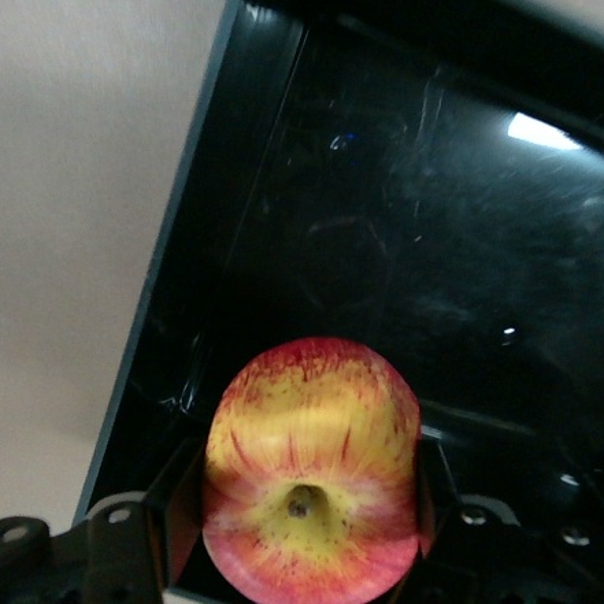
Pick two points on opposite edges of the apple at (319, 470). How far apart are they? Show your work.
Real size ≈ 5.7 cm
Endpoints: (204, 470), (415, 470)
Size in the image = 415 - 204 = 211 px
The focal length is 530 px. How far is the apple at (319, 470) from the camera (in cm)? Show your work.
Depth = focal length · real size / size in the image = 530 · 5.7 / 211 = 14.3 cm
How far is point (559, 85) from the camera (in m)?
0.21
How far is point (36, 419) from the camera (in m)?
0.30
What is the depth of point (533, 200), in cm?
26.0
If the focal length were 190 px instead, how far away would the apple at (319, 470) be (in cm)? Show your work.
Depth = focal length · real size / size in the image = 190 · 5.7 / 211 = 5.1 cm
